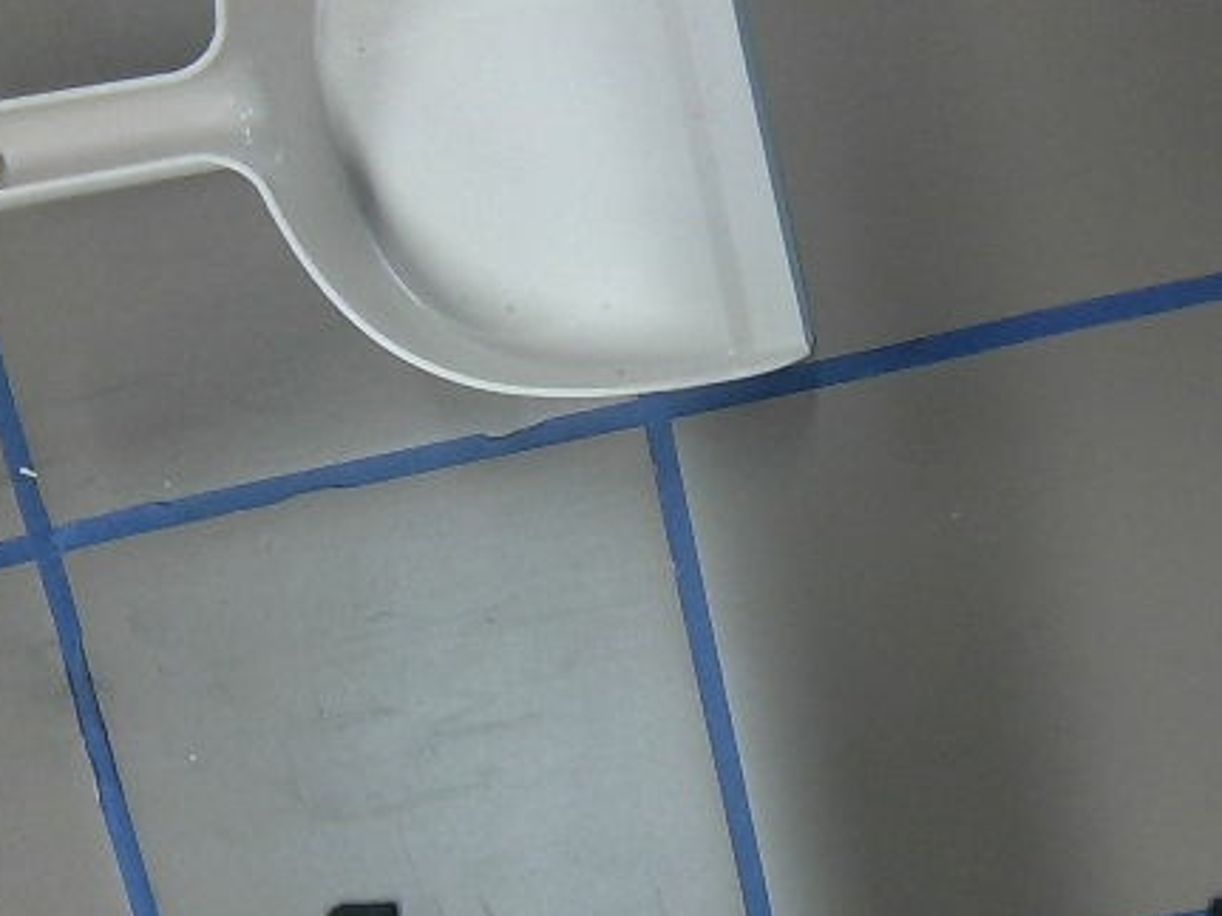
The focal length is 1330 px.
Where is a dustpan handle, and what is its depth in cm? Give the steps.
Location: (18, 151)
Edge pixels: (19, 98), (37, 201)
Size in pixels = sqrt((37 - 19)^2 + (201 - 98)^2) = 105 px
Physical size: about 3.3 cm
Distance from the camera = focal length * physical size / size in pixels = 1330 * 3.3 / 105 = 41.8 cm
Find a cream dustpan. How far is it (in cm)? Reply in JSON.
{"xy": [497, 143], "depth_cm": 47.2}
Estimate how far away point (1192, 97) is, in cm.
46.7
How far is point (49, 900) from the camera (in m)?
0.521
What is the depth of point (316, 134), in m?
0.474
